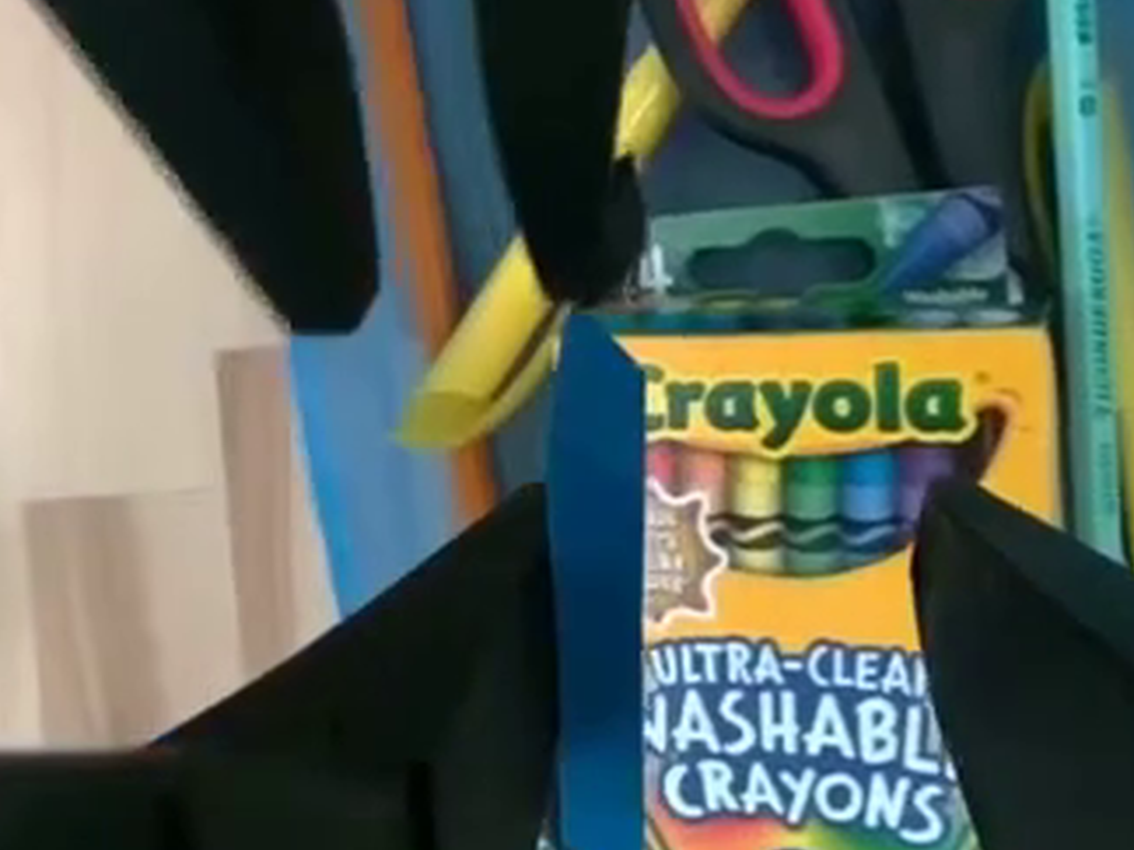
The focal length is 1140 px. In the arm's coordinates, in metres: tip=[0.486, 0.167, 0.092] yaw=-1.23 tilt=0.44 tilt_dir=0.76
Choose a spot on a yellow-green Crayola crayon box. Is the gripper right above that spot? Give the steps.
Yellow-green Crayola crayon box: at (810, 645)
Going straight down, the gripper lands at: (782, 476)
Gap right in the picture ~ 0.004 m
Gap up in the picture ~ -0.025 m
Picture right, in the arm's axes = (cos(yaw), sin(yaw)) = (cos(-1.23), sin(-1.23)) = (0.334, -0.942)
Picture up, in the arm's axes = (-sin(yaw), cos(yaw)) = (0.942, 0.334)
Move = gap right * picture right + gap up * picture up = 0.004 * (0.334, -0.942) + (-0.025) * (0.942, 0.334) = (-0.022, -0.012) m
New position = tip + move = (0.486, 0.167) + (-0.022, -0.012) = (0.464, 0.155) m
Distance to move = sqrt((-0.022)**2 + (-0.012)**2) = 0.025 m
Lined up (within 0.02 m)? 0.025 >= 0.02, so no
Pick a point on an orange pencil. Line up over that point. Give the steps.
Orange pencil: at (411, 155)
Going straight down, the gripper lands at: (782, 476)
Gap right in the picture ~ -0.067 m
Gap up in the picture ~ 0.053 m
Picture right, in the arm's axes = (cos(yaw), sin(yaw)) = (cos(-1.23), sin(-1.23)) = (0.334, -0.942)
Picture up, in the arm's axes = (-sin(yaw), cos(yaw)) = (0.942, 0.334)
Move = gap right * picture right + gap up * picture up = -0.067 * (0.334, -0.942) + 0.053 * (0.942, 0.334) = (0.028, 0.081) m
New position = tip + move = (0.486, 0.167) + (0.028, 0.081) = (0.514, 0.248) m
Distance to move = sqrt(0.028**2 + 0.081**2) = 0.086 m
Lined up before moving (within 0.02 m)? 0.086 >= 0.02, so no
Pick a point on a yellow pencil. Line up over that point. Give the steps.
Yellow pencil: at (495, 351)
Going straight down, the gripper lands at: (782, 476)
Gap right in the picture ~ -0.049 m
Gap up in the picture ~ 0.018 m
Picture right, in the arm's axes = (cos(yaw), sin(yaw)) = (cos(-1.23), sin(-1.23)) = (0.334, -0.942)
Picture up, in the arm's axes = (-sin(yaw), cos(yaw)) = (0.942, 0.334)
Move = gap right * picture right + gap up * picture up = -0.049 * (0.334, -0.942) + 0.018 * (0.942, 0.334) = (0.001, 0.052) m
New position = tip + move = (0.486, 0.167) + (0.001, 0.052) = (0.487, 0.219) m
Distance to move = sqrt(0.001**2 + 0.052**2) = 0.052 m
Lined up before moving (within 0.02 m)? 0.052 >= 0.02, so no
